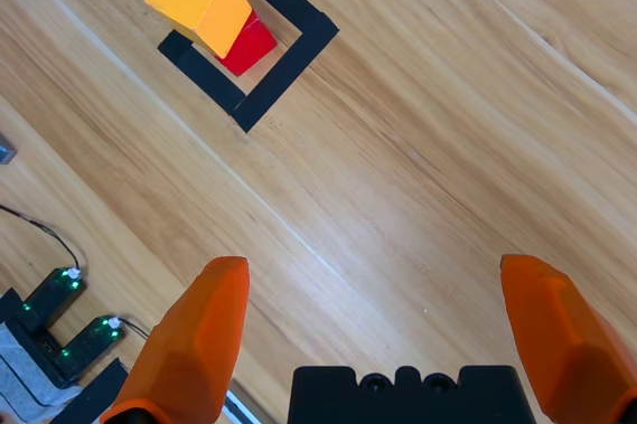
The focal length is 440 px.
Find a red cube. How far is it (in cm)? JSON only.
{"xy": [254, 41], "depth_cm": 30.5}
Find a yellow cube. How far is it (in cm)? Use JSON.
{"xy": [207, 8], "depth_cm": 24.9}
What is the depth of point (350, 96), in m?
0.319
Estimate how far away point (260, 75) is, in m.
0.329
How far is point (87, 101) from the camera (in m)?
0.349
